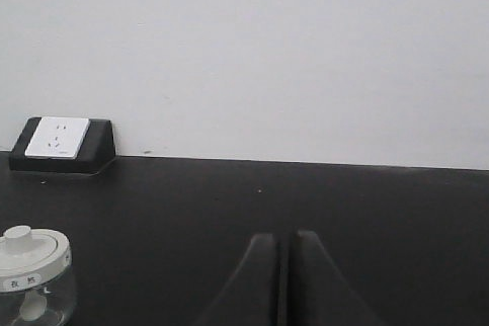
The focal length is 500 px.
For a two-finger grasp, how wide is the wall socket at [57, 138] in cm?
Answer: 9.0
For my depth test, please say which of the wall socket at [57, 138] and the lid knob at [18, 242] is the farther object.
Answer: wall socket
